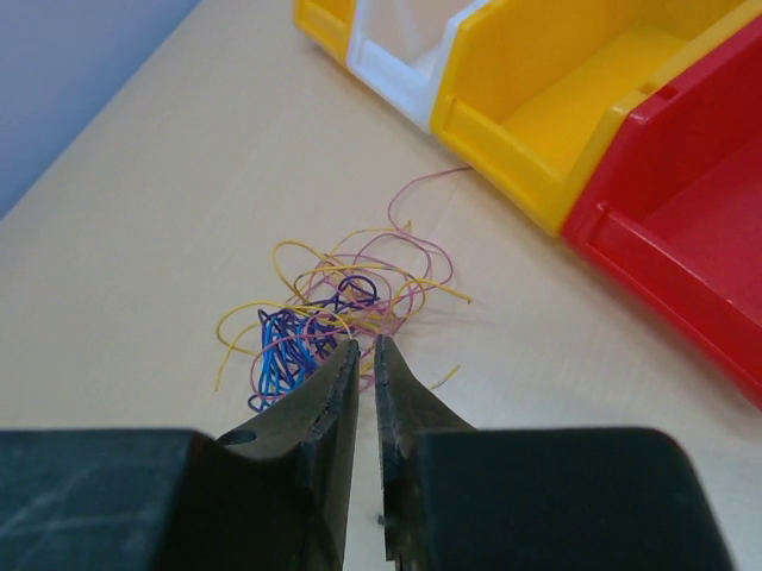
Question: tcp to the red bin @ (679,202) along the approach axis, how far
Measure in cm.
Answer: 11 centimeters

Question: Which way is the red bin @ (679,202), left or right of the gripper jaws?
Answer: right

